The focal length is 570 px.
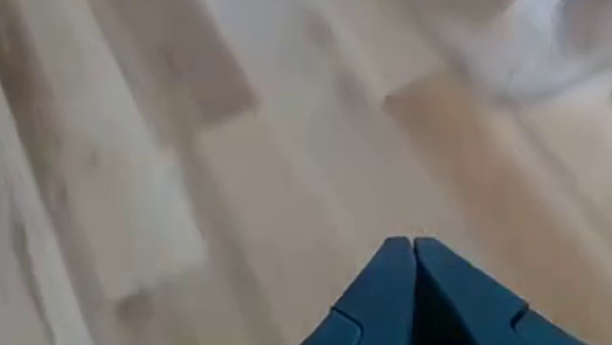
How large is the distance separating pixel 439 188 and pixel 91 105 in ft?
0.463

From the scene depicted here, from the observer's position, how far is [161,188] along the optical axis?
8.53 inches

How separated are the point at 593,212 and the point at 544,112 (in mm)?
47

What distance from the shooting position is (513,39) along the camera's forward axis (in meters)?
0.251

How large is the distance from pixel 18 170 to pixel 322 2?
143mm

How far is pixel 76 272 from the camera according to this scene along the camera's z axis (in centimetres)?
20.1

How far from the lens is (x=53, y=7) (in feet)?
0.851

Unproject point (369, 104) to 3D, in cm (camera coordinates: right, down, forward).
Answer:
(2.7, -2.8, 23.5)

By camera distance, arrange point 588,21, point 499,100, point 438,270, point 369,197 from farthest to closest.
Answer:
point 588,21 > point 499,100 > point 369,197 > point 438,270

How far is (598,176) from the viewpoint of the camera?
0.719ft

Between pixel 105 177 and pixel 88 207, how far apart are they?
0.013 m

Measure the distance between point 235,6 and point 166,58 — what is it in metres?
0.041

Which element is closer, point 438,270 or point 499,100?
point 438,270

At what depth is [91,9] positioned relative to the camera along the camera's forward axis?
0.849ft

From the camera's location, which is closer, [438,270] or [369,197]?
[438,270]

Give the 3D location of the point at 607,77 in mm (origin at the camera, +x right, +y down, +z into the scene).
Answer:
(136, -42, 242)

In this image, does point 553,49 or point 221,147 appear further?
point 553,49

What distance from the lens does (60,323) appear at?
19.3 centimetres

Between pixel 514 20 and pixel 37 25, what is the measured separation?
212 millimetres

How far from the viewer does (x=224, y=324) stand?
193mm

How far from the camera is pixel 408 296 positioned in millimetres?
77

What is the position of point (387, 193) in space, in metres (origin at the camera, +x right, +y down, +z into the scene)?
(0.032, 0.008, 0.216)

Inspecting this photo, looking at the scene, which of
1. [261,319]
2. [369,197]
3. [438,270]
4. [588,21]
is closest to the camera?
[438,270]
